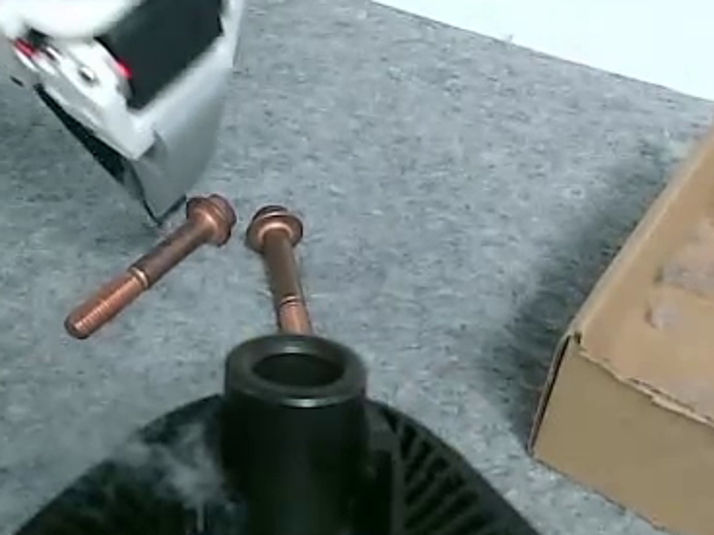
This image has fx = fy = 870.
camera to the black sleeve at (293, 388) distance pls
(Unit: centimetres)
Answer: 11 cm
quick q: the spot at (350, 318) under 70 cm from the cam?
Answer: Yes
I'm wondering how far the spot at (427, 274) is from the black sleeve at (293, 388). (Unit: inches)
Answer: 9 in
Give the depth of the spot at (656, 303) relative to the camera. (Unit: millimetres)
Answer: 319 mm
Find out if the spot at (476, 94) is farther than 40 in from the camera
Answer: No
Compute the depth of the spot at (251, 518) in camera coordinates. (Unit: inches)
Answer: 4 in
